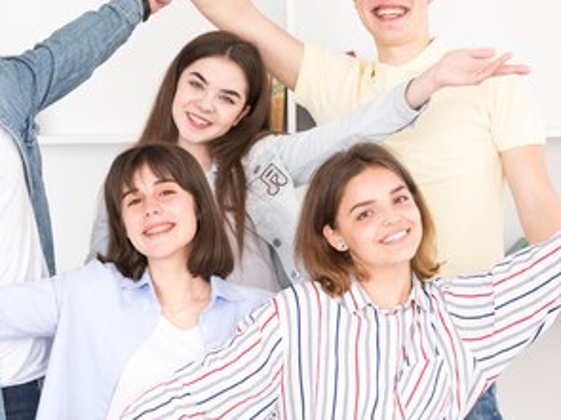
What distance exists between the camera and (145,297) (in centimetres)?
305

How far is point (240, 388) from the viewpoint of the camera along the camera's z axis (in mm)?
2847

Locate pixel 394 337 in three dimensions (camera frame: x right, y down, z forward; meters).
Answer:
(0.20, 0.22, 2.89)

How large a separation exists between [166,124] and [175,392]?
0.70 m

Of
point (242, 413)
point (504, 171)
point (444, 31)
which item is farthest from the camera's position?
point (444, 31)

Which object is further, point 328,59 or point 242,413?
point 328,59

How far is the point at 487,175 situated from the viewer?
3348mm

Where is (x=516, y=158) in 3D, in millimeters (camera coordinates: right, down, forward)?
(473, -103, 3339)

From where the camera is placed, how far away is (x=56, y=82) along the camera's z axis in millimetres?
3447

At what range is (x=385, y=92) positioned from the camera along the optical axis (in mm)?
3302

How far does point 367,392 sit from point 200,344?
338mm

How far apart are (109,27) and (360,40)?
1002mm

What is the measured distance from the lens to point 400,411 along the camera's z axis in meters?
2.86

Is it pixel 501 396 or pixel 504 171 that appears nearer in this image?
pixel 504 171

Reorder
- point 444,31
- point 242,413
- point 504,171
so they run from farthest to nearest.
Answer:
point 444,31 > point 504,171 > point 242,413

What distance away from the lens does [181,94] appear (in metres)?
3.30

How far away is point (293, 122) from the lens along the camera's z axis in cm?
411

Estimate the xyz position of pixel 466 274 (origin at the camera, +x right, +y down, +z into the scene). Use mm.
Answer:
(364, 127, 3252)

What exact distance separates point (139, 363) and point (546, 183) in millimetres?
920

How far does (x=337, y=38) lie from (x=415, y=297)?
1566 mm

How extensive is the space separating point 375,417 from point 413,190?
1.39 ft

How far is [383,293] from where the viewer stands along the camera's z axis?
9.63 feet

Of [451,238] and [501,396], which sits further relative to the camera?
[501,396]
